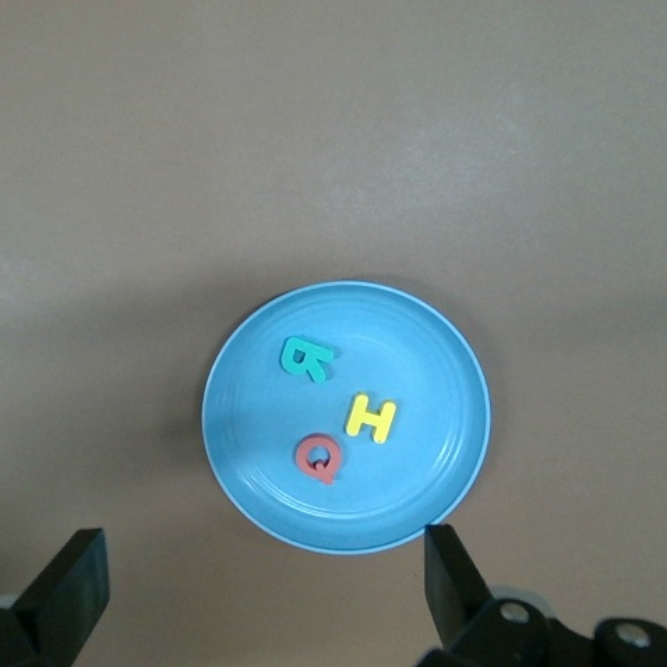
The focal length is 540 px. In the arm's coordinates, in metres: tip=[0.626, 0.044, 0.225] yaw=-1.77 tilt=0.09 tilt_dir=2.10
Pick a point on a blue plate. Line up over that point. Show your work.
Blue plate: pixel (335, 475)
Where the gripper would land: (304, 369)
Error right in the picture ≈ 0.021 m
Error up in the picture ≈ -0.080 m
Picture right, in the arm's axes = (cos(yaw), sin(yaw)) = (cos(-1.77), sin(-1.77)) = (-0.198, -0.980)
Picture up, in the arm's axes = (-sin(yaw), cos(yaw)) = (0.980, -0.198)
Move = error right * picture right + error up * picture up = 0.021 * (-0.198, -0.980) + (-0.080) * (0.980, -0.198) = (-0.083, -0.005) m
Goal = tip + move = (0.626, 0.044) + (-0.083, -0.005) = (0.543, 0.039) m
Distance to move = sqrt((-0.083)^2 + (-0.005)^2) = 0.083 m
Lined up before moving (within 0.02 m)? 0.083 >= 0.02, so no
